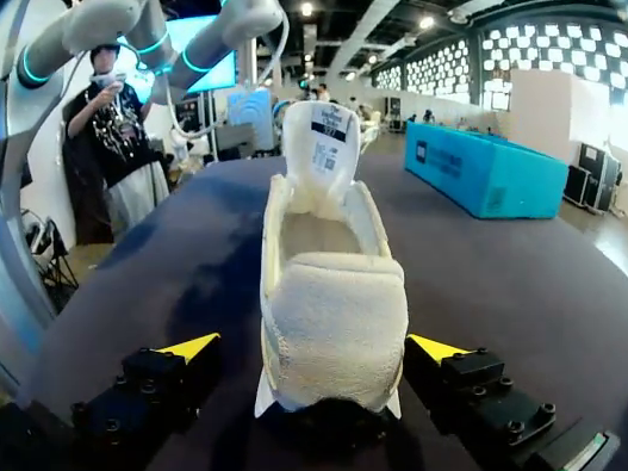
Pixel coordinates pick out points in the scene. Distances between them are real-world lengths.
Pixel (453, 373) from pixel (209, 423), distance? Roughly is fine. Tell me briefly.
Going straight from pixel (453, 373) to pixel (209, 423) covers 15cm.
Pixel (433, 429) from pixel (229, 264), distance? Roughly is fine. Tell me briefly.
Going straight from pixel (433, 429) to pixel (229, 264) covers 26cm.
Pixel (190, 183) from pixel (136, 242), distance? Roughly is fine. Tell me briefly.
Going straight from pixel (190, 183) to pixel (136, 242) covers 34cm.
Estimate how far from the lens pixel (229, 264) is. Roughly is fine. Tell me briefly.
The camera is separated from pixel (229, 264) by 29cm.
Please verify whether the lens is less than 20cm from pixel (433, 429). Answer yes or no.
yes
